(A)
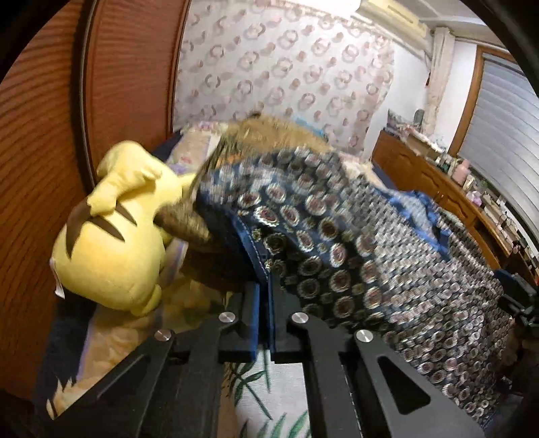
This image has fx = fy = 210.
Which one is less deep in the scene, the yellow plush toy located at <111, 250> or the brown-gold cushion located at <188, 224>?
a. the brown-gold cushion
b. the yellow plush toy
a.
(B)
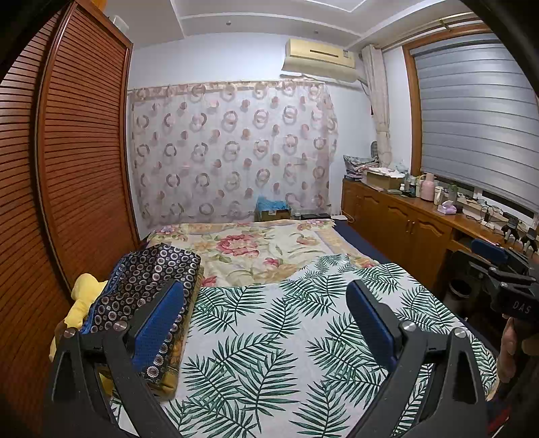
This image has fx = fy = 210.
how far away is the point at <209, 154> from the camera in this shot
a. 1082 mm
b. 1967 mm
b.
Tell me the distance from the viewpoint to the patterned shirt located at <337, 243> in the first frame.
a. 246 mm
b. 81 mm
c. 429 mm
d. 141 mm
d.
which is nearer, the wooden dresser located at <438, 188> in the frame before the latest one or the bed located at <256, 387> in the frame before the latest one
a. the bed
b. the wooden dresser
a.
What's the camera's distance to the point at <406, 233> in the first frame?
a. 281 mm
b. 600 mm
a.
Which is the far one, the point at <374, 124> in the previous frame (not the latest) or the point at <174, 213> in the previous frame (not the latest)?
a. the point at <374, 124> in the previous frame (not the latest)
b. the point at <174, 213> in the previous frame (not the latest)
a.
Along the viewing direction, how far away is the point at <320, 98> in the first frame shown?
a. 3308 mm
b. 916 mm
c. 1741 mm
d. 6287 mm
c.
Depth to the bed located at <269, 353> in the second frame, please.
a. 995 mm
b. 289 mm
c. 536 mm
b.
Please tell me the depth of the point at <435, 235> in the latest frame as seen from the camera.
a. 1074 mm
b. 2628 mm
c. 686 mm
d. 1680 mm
a.
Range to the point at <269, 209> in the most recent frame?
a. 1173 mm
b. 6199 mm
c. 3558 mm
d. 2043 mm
d.
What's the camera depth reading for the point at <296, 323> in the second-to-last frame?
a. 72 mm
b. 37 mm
a.
